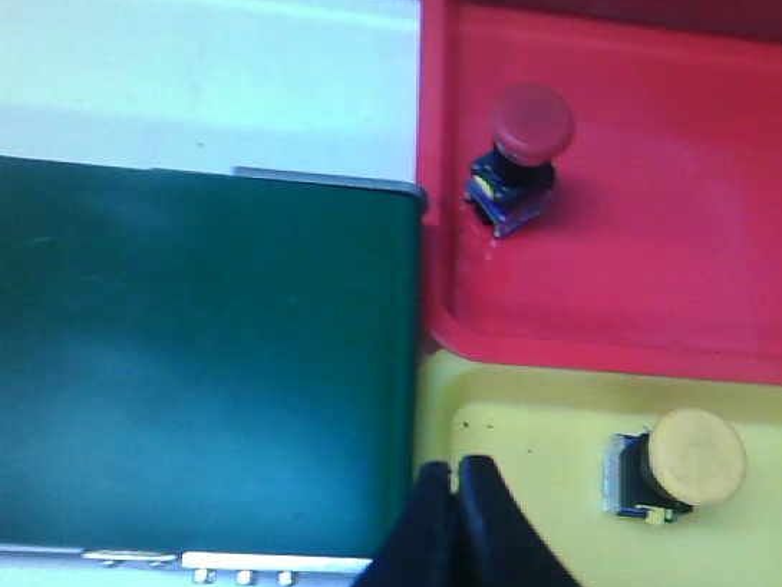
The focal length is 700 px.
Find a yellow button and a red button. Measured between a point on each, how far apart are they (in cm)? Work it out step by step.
Yellow button: at (696, 454), depth: about 27.1 cm
Red button: at (531, 121), depth: about 31.1 cm
Offset across the image: about 15.0 cm
Depth offset = 31.1 - 27.1 = 4.0 cm
Total distance = sqrt(offset across the image^2 + depth offset^2) = sqrt(15.0^2 + 4.0^2) = 15.5 cm
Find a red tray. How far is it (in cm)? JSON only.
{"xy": [728, 233], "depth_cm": 39.7}
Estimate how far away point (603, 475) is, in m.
0.339
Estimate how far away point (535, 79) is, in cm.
41.9
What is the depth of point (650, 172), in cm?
40.6
